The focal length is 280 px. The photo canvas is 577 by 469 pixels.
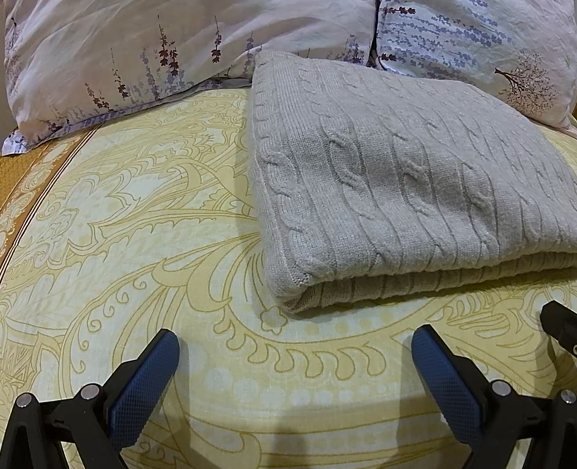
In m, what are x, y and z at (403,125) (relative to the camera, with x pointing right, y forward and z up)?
(0.056, 0.124, 0.055)

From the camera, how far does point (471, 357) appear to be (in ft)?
0.323

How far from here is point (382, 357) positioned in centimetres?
10.3

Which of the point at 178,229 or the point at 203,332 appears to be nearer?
the point at 203,332

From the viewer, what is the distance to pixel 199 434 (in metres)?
0.088

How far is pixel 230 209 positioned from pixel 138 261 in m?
0.061

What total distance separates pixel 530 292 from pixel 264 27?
0.320 meters

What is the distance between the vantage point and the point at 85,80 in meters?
0.219

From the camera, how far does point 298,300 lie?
0.113m

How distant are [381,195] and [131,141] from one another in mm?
240

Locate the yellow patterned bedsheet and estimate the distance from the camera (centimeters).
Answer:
(124, 246), 14.8 centimeters

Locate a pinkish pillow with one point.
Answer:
[170,23]

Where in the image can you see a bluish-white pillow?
(479, 19)

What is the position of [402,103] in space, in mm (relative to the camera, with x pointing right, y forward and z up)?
(66, 144, 79)

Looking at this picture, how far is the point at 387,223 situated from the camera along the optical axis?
108mm

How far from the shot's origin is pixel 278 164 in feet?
0.404

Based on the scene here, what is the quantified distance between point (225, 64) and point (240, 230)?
0.720ft

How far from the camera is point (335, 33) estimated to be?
244mm

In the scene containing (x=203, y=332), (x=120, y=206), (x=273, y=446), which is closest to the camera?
(x=273, y=446)

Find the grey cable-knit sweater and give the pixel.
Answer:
[411, 183]

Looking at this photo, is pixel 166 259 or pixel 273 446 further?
pixel 166 259
